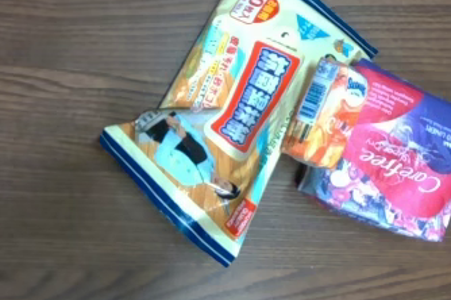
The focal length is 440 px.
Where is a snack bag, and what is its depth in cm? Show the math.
Pixel: (199, 149)
Edge pixels: (159, 207), (322, 4)
Size in the image = sqrt((322 - 159)**2 + (207 - 4)**2) = 260 px
Physical size ~ 21.6 cm
Depth = focal length * physical size / size in the image = 440 * 21.6 / 260 = 36.6 cm
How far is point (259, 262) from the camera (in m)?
0.40
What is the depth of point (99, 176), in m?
0.36
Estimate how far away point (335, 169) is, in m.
0.35
